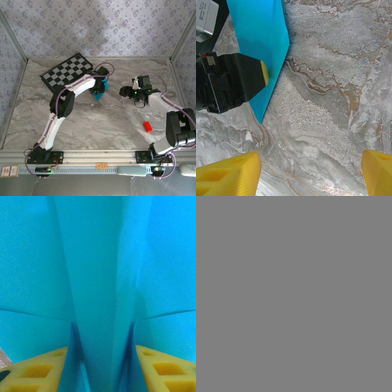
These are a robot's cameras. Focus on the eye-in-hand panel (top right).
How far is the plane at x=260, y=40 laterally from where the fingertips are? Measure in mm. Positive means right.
-76
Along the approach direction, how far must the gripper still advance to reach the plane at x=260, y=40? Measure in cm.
19.0
